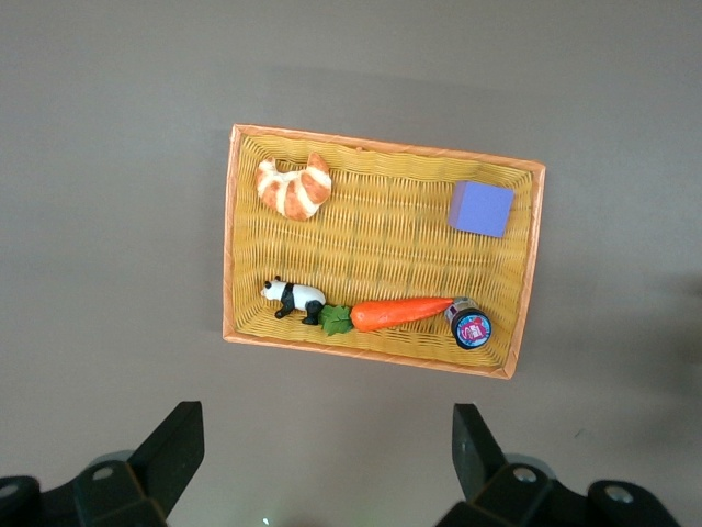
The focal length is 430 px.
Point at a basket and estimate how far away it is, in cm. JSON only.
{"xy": [381, 240], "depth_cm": 59.9}
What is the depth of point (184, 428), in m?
0.135
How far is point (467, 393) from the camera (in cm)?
63.5
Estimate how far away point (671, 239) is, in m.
0.589
